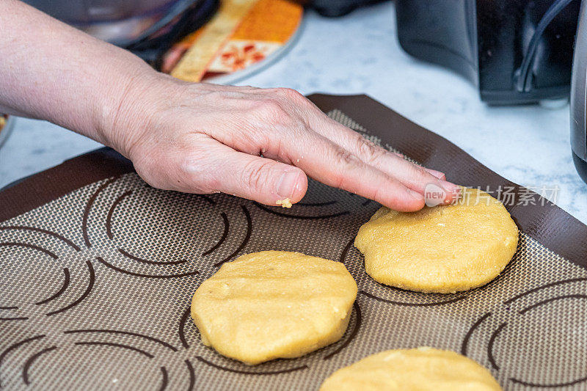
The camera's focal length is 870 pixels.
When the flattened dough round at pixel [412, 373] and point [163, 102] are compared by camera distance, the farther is point [163, 102].
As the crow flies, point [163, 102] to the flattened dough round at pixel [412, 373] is 226 millimetres.
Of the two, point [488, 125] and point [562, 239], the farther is point [488, 125].
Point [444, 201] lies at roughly 502 millimetres from the camera.
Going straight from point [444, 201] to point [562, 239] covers 68 millimetres.
